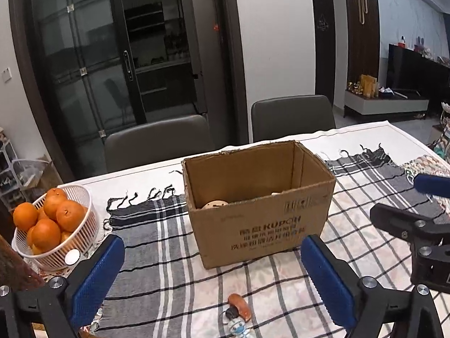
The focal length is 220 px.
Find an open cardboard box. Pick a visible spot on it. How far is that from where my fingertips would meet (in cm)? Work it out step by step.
Where the fingertips would meet: pixel (212, 232), depth ≈ 13.1 cm
Open cardboard box: pixel (262, 218), depth ≈ 30.9 cm
Ahead = object depth - fingertip depth = 30.9 - 13.1 = 17.8 cm
Right of the fingertips ≈ 7.2 cm
Down from the fingertips ≈ 2.8 cm
Straight-line distance = sqrt(ahead^2 + right^2 + down^2) = sqrt(17.8^2 + 7.2^2 + 2.8^2) = 19.4 cm
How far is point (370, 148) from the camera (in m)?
0.62
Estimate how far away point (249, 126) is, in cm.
160.2
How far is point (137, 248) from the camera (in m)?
0.43
